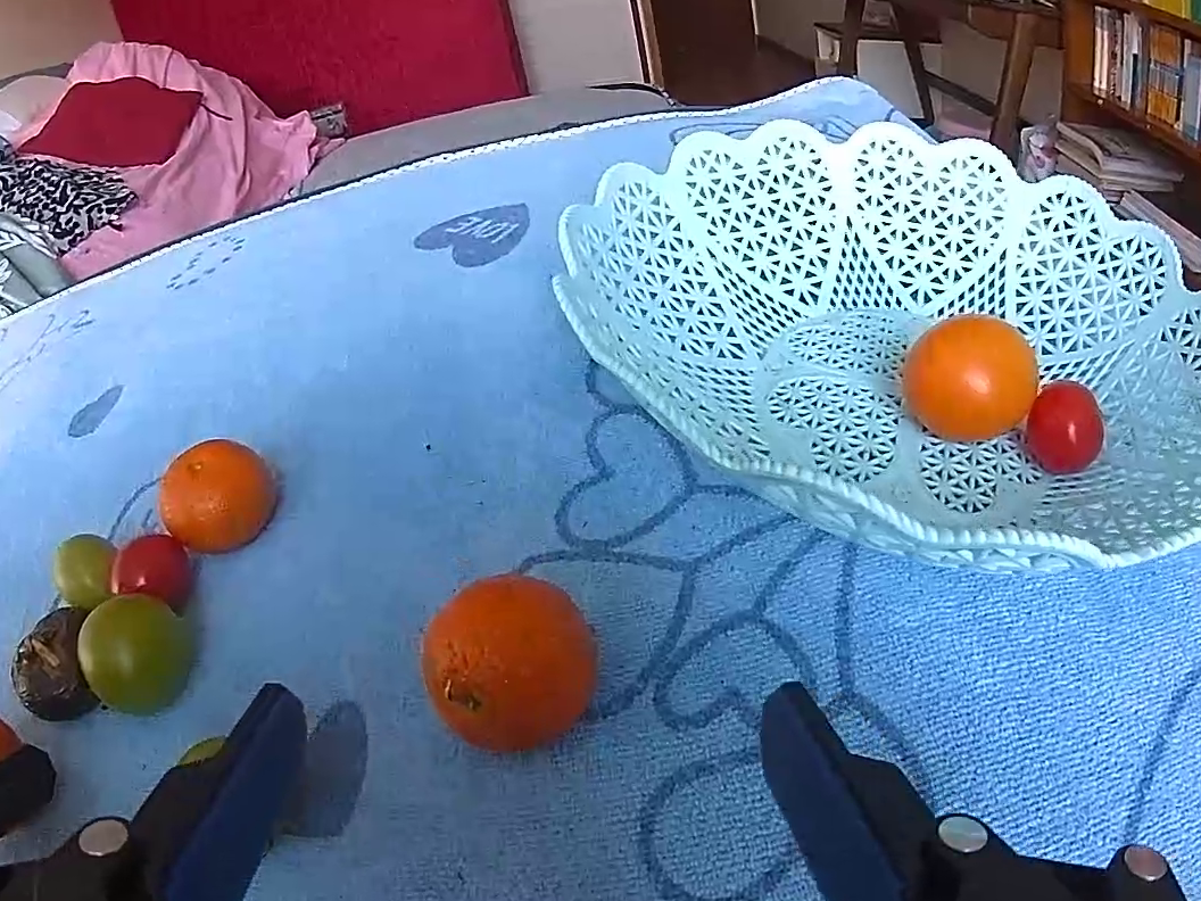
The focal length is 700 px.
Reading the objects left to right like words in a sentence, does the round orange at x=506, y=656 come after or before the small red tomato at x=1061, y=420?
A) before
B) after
A
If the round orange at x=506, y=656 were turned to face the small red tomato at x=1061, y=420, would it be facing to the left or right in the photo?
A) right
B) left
A
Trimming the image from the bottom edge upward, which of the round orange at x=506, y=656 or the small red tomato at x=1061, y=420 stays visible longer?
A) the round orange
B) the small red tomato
B
